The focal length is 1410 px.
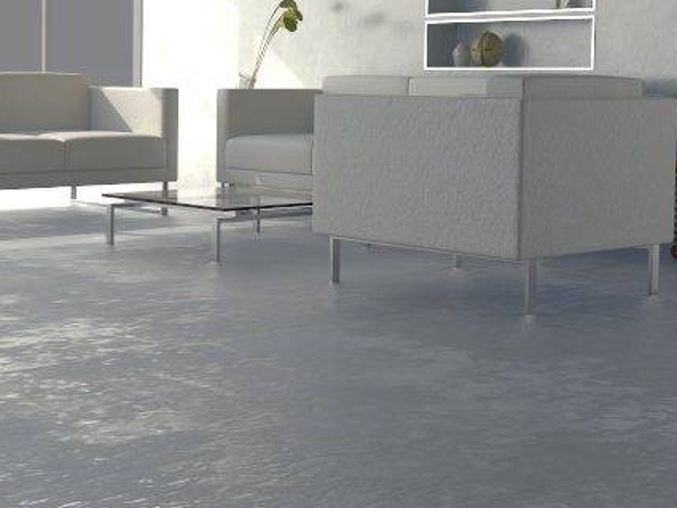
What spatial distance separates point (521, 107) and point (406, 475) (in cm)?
172

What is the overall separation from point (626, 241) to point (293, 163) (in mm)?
2228

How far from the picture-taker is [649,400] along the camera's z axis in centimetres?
296

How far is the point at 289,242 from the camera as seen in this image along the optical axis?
554cm

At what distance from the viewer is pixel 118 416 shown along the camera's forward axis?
267 cm

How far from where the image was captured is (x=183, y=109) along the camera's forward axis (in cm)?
803

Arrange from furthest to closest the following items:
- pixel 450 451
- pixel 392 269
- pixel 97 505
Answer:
pixel 392 269, pixel 450 451, pixel 97 505

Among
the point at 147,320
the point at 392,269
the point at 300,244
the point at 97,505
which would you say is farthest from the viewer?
the point at 300,244

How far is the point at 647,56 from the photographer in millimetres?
5901

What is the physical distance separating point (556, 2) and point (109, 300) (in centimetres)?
306

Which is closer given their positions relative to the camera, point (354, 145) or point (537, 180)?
point (537, 180)

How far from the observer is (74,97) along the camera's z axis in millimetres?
6844

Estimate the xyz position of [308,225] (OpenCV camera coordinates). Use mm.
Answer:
(-134, -126, 6212)

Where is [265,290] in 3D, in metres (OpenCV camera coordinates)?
(-0.22, 0.11, 4.29)

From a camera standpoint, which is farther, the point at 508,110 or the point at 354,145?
the point at 354,145

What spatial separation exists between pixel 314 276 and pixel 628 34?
208 cm

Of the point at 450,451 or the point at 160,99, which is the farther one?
the point at 160,99

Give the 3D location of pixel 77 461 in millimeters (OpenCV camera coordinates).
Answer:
(-437, 347, 2357)

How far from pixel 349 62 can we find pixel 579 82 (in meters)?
3.06

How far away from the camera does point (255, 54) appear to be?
756 centimetres

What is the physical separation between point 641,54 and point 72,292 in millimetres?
2839

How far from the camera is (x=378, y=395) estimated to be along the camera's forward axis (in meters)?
2.92

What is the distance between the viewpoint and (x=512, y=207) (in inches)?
154
